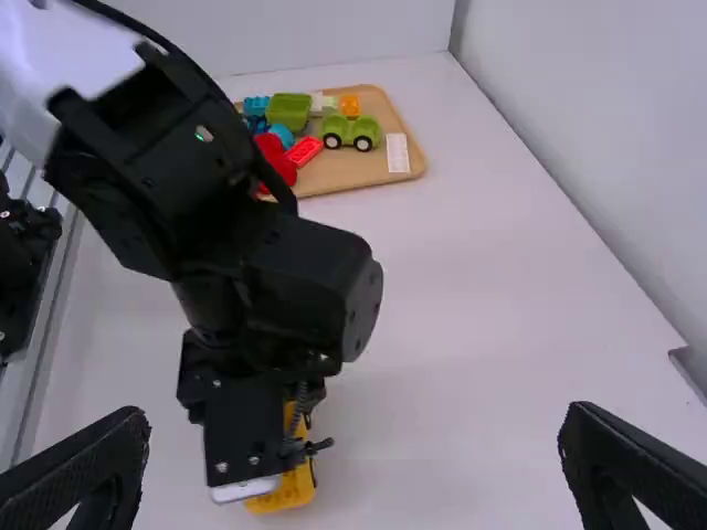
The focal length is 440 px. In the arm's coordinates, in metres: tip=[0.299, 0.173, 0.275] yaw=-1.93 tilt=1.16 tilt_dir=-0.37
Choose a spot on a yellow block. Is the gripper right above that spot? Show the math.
Yellow block: pixel (295, 491)
Going straight down, the gripper lands: below the image
Gap right in the image ≈ -0.045 m
Gap up in the image ≈ 0.052 m
Image right, in the arm's axes = (cos(yaw), sin(yaw)) = (cos(-1.93), sin(-1.93)) = (-0.352, -0.936)
Image up, in the arm's axes = (-sin(yaw), cos(yaw)) = (0.936, -0.352)
Move = gap right × image right + gap up × image up = -0.045 × (-0.352, -0.936) + 0.052 × (0.936, -0.352) = (0.065, 0.024) m
Target = tip + move = (0.299, 0.173) + (0.065, 0.024) = (0.364, 0.197) m
Length of the move = √(0.065² + 0.024²) = 0.069 m
Lined up (within 0.02 m)? 0.069 ≥ 0.02, so no
